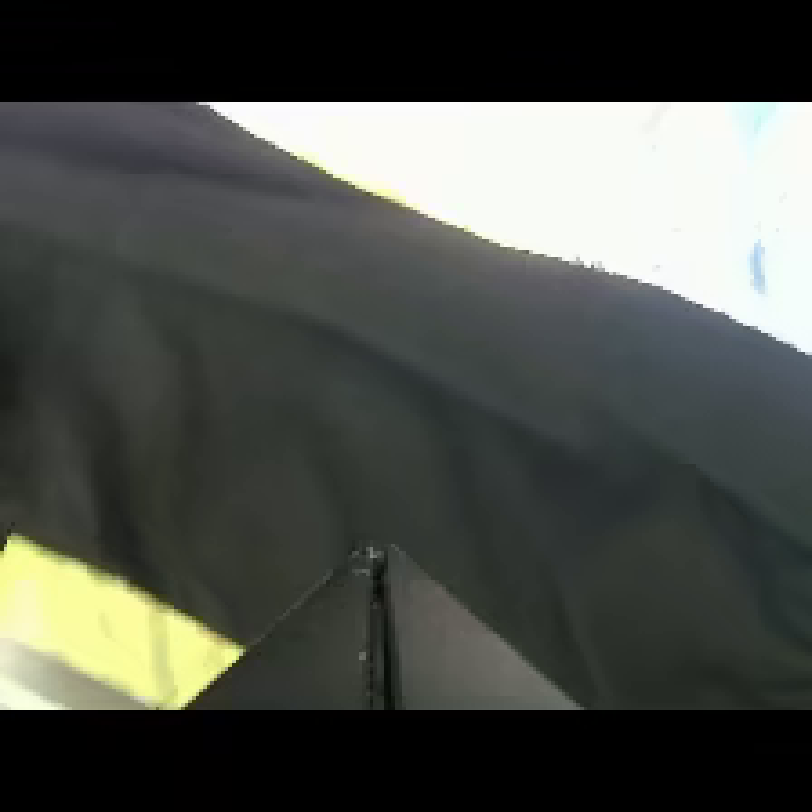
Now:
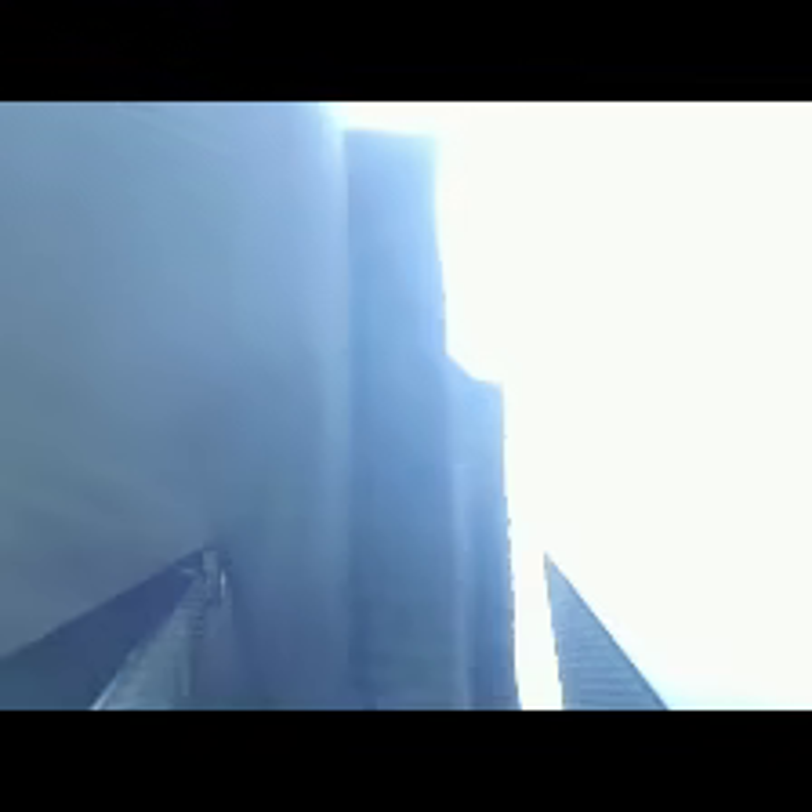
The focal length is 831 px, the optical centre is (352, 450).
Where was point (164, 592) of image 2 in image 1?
on the gripper
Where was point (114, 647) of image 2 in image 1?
on the gripper
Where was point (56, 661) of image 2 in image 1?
on the gripper
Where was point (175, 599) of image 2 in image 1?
on the gripper
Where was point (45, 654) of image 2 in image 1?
on the gripper
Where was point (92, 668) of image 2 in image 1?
on the gripper
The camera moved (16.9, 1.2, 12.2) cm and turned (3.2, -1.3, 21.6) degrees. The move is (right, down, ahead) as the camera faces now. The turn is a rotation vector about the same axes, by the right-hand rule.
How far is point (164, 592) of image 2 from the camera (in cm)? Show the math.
Match in image 1: it moves with the camera, so can't triangulate
Depth by eye: about 13.1 cm
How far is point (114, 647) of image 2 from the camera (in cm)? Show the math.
Match in image 1: it moves with the camera, so can't triangulate
Depth by eye: about 11.0 cm
